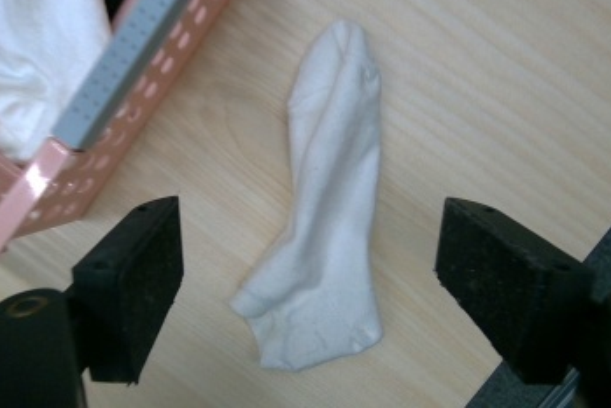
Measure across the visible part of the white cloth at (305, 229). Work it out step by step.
Real span ~ 17.0 cm
Edge pixels: (304, 60), (306, 367)
Apparent span = sqrt((306 - 304)**2 + (367 - 60)**2) = 307 px
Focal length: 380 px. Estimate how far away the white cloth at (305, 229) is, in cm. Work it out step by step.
Depth = focal length * real span / apparent span = 380 * 17.0 / 307 = 21.0 cm
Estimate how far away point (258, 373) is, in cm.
22.1
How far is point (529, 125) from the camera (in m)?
0.208
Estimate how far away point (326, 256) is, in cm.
21.5
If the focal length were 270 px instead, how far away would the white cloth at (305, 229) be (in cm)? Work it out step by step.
Depth = focal length * real span / apparent span = 270 * 17.0 / 307 = 15.0 cm
